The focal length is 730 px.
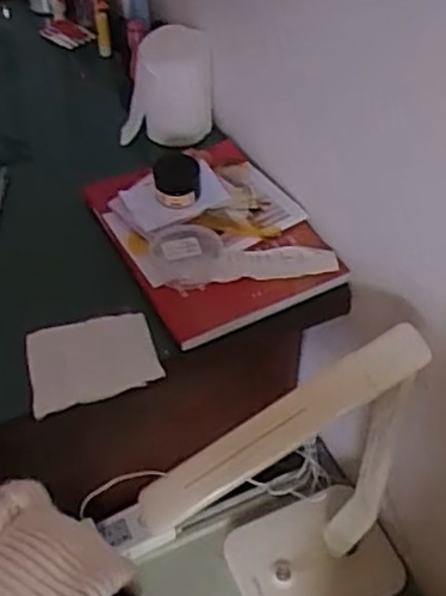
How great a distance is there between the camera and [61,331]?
2.502ft

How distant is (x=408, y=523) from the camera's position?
0.902 m

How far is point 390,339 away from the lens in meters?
0.671

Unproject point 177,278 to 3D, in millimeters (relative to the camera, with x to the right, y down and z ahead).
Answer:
(-49, -21, 791)

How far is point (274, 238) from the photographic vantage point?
2.770ft

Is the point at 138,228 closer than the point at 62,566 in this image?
No

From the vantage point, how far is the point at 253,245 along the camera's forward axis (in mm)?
839

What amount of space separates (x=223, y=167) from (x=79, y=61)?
0.491 meters

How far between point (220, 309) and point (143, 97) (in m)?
0.319

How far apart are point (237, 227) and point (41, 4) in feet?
1.961

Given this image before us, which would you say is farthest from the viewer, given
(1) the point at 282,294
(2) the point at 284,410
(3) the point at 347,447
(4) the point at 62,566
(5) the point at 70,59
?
(5) the point at 70,59

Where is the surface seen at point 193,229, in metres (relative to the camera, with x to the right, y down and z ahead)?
(-0.033, -0.078, 0.830)

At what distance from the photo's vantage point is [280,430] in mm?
677

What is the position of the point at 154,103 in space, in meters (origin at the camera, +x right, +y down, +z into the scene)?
(-0.088, -0.251, 0.935)

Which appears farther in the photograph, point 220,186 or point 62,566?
point 220,186

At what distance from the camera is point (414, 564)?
35.18 inches

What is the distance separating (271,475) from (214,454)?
0.351 metres

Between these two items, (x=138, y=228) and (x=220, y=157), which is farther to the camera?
(x=220, y=157)

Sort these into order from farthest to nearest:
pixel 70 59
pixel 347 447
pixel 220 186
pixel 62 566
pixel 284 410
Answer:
pixel 70 59 > pixel 347 447 > pixel 220 186 > pixel 284 410 > pixel 62 566

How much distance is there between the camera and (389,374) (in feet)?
2.123

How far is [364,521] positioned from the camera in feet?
2.886

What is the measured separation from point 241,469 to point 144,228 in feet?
0.978

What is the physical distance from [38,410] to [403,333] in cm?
35.1
